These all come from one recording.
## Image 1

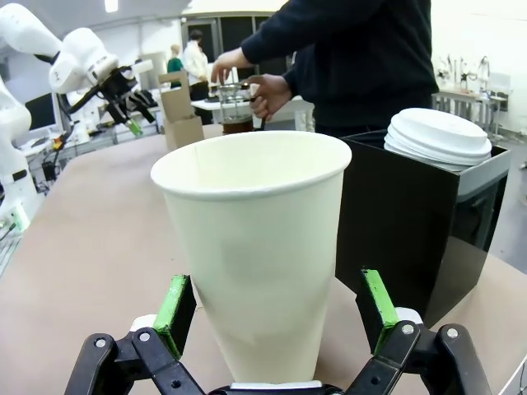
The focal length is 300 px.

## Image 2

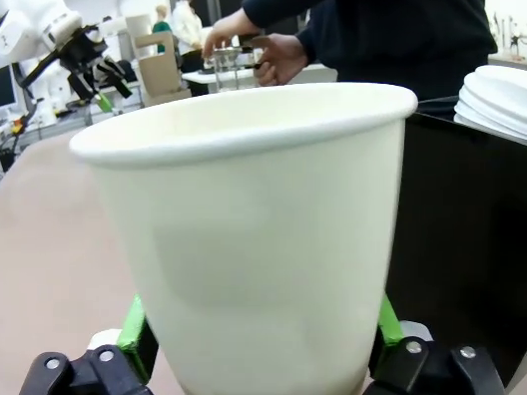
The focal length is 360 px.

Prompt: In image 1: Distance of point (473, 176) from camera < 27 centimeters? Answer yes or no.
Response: yes

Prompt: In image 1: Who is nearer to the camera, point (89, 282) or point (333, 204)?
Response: Point (333, 204), by the look of it.

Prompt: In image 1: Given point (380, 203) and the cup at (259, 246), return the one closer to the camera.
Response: I'd say the cup at (259, 246).

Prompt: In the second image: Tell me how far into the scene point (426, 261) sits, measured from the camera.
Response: Maybe 18.3 centimeters.

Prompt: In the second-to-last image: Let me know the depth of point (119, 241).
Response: 39.9 centimeters, roughly.

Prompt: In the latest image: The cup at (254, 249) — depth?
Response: Estimated at 6.5 centimeters.

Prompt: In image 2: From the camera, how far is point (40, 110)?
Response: Depth: 195.6 centimeters.

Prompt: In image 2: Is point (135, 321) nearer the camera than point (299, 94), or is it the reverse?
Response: Looks like point (135, 321).

